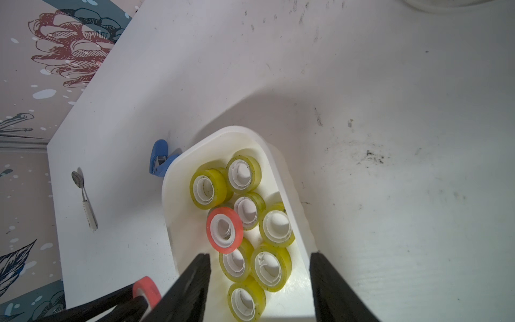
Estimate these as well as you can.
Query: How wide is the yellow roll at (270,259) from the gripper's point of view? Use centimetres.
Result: roughly 4.7 cm
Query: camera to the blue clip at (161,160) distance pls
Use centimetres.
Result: It's roughly 31.7 cm from the lens.
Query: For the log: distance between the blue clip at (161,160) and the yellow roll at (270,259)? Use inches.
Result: Close to 9.3 in.
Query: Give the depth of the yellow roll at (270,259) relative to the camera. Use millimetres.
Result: The camera is 224 mm from the yellow roll at (270,259).
